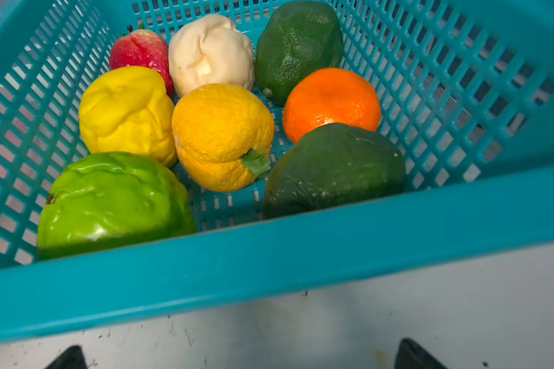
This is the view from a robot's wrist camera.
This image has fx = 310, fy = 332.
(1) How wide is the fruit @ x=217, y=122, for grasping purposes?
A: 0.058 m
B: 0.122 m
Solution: A
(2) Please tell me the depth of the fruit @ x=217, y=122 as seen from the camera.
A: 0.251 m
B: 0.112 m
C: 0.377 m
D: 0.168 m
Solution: D
